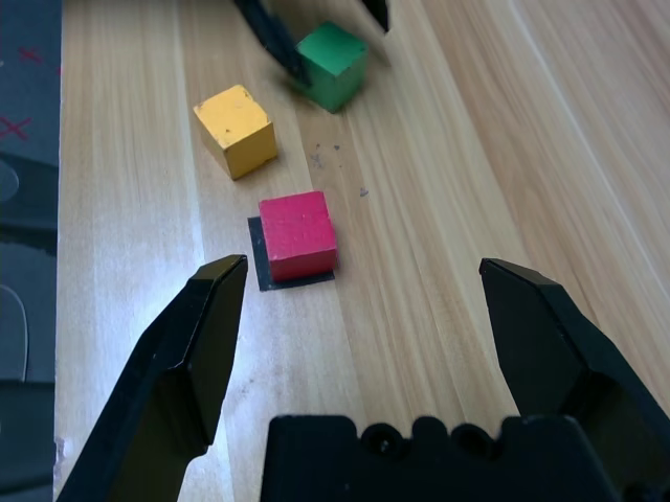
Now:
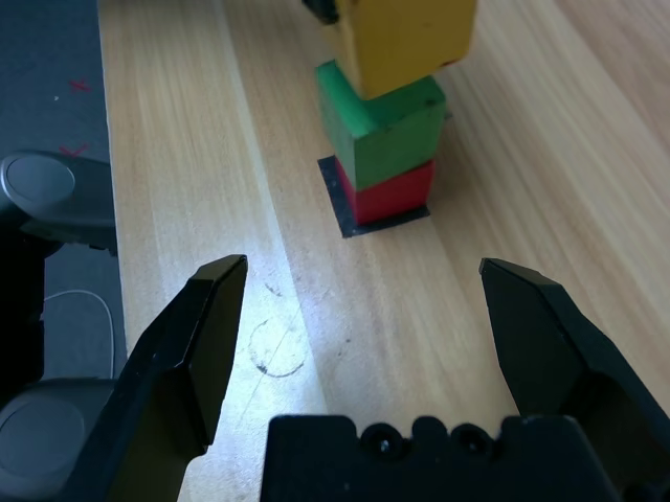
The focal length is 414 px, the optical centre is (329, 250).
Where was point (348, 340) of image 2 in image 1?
[251, 380]
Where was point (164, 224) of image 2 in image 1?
[104, 260]
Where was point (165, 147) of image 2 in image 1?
[113, 187]
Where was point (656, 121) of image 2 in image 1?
[521, 223]
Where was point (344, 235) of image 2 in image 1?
[261, 289]
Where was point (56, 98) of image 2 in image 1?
[3, 63]
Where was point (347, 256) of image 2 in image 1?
[260, 308]
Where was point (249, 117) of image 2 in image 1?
[193, 169]
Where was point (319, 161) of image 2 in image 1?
[249, 219]
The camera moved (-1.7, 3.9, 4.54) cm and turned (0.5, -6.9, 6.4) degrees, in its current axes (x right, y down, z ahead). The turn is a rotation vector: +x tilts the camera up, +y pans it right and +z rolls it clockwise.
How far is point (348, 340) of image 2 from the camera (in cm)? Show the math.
Same point in image 1: (251, 380)
Lens distortion: small
With the camera's turn undone = (251, 380) rotated by (-0.5, 6.9, -6.4) degrees = (316, 387)
Parallax in y = 387 - 340 = 47 px
Pixels from centre = 387 - 250 = 137 px
Depth = (focal length * move down - pixels from centre * move ahead) / parallax = (414 * 3.9 - 137 * 4.54) / 47 = (1614.6 - 621.98) / 47 = 992.62 / 47 = 21.1 cm
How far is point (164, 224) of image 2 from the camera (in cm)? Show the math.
Same point in image 1: (104, 260)
Lens distortion: small
With the camera's turn undone = (104, 260) rotated by (-0.5, 6.9, -6.4) degrees = (167, 284)
Parallax in y = 284 - 224 = 60 px
Pixels from centre = 284 - 250 = 34 px
Depth = (focal length * move down - pixels from centre * move ahead) / parallax = (414 * 3.9 - 34 * 4.54) / 60 = (1614.6 - 154.36) / 60 = 1460.24 / 60 = 24.3 cm
